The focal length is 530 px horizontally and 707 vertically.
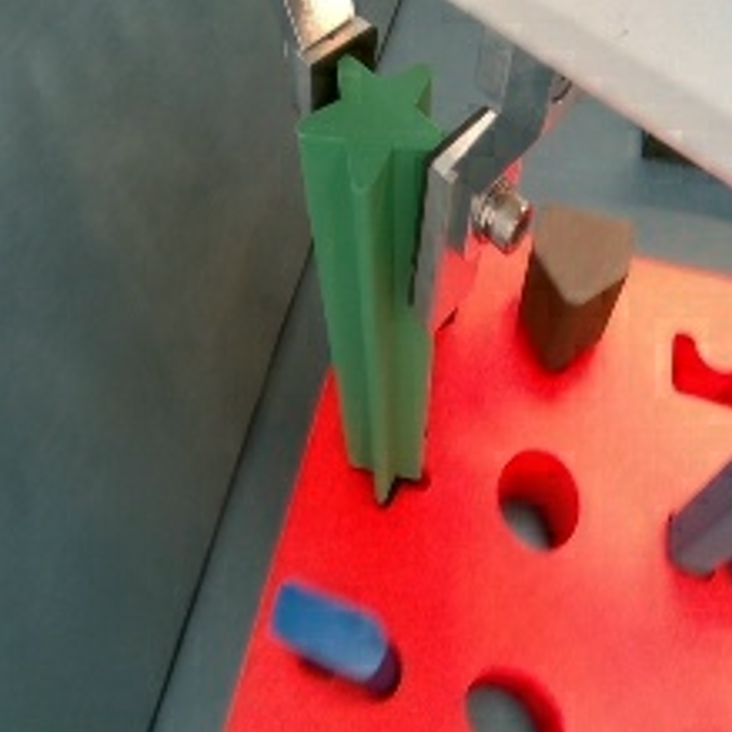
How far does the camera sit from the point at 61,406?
0.802 feet

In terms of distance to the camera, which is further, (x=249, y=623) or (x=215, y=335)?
(x=215, y=335)

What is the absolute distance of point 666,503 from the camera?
0.759ft

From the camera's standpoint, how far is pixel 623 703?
20.5 cm

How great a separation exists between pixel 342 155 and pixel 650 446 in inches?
7.52

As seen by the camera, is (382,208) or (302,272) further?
(302,272)

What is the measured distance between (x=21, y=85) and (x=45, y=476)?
0.14 m

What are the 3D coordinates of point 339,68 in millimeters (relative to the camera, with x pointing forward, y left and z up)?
(128, 7, 55)

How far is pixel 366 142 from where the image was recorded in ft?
0.40

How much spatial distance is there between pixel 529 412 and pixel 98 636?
0.721ft

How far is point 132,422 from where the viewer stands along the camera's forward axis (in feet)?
0.87

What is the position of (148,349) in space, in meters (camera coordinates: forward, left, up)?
(0.276, 0.116, 0.007)

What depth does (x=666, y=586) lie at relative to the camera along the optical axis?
219 millimetres

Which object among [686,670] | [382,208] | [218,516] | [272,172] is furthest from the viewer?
[272,172]

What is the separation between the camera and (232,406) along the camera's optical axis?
0.31 metres

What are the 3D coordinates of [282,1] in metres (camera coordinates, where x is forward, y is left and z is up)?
(0.118, 0.019, 0.063)

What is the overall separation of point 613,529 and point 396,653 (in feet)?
0.33

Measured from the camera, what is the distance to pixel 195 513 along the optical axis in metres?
0.28

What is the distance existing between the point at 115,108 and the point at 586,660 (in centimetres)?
30.4

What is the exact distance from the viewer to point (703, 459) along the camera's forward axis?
0.778ft

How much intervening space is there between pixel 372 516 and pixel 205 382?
0.387 feet

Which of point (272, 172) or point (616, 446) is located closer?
point (616, 446)

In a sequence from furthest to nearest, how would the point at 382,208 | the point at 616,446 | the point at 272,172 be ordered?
the point at 272,172, the point at 616,446, the point at 382,208
